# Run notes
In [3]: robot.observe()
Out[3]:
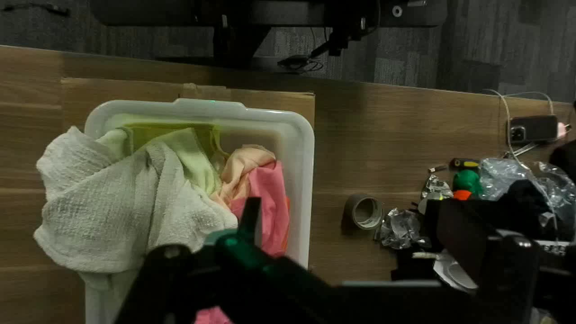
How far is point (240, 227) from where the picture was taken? About 13.0cm.
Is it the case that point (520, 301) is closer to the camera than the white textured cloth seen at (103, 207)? yes
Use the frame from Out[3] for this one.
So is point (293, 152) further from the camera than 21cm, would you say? yes
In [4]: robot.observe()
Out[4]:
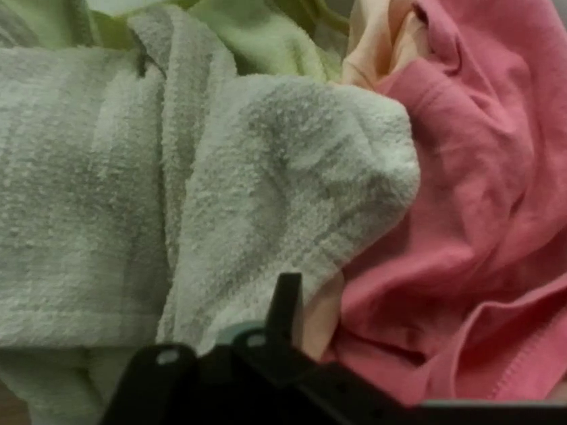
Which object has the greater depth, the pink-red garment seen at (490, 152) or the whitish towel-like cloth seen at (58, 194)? The whitish towel-like cloth is deeper.
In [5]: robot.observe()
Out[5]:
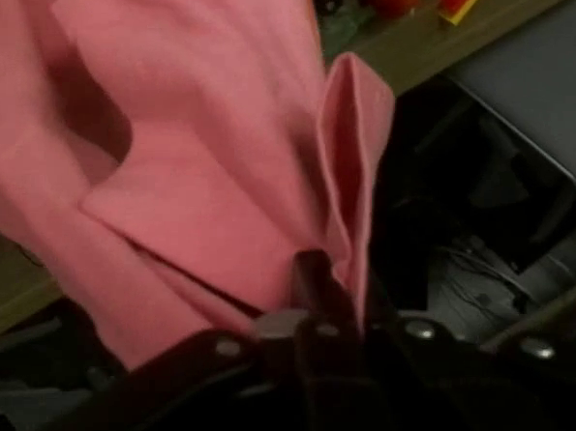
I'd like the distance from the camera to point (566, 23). I'd say 149.8cm.
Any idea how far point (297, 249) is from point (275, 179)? It comes to 1.8cm.
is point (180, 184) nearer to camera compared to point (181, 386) no
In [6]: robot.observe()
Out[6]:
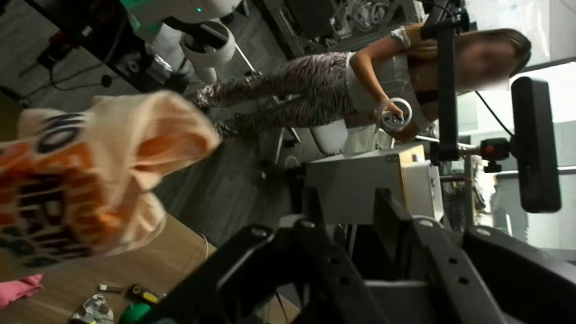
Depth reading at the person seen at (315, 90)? The depth is 147.8cm.
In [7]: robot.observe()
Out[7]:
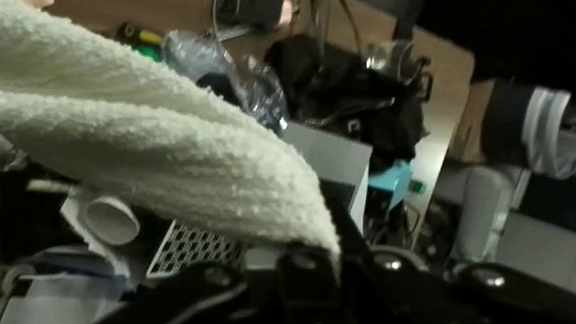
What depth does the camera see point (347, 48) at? Close to 140.0cm.
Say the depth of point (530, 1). The camera is 289.8cm from point (530, 1).
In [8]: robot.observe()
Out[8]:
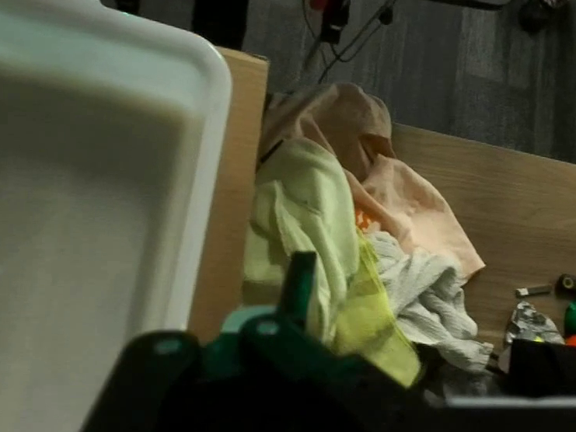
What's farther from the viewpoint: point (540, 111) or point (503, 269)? Point (540, 111) is deeper.
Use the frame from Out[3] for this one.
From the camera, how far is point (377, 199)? I'd say 87.3cm.
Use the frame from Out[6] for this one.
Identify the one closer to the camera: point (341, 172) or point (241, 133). Going with point (241, 133).
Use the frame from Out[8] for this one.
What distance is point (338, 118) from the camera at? That's 75.7cm.
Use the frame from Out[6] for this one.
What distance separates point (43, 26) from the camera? 130.1cm from the camera.
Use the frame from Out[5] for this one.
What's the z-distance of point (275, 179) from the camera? Roughly 17.7cm.
